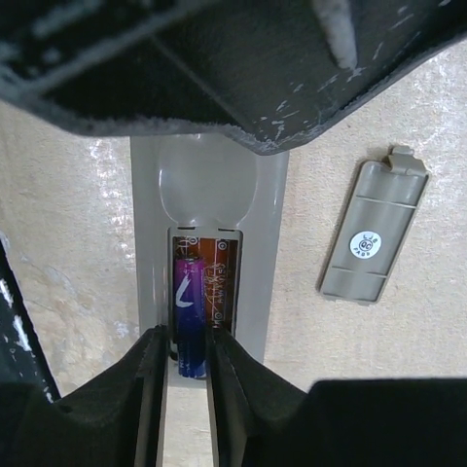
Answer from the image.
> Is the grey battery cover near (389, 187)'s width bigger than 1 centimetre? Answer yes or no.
Yes.
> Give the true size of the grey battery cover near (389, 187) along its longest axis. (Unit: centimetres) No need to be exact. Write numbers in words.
Six centimetres.
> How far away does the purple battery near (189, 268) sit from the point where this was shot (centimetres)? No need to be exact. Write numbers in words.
Fourteen centimetres.
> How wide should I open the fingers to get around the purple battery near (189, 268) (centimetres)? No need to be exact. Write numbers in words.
One centimetre.
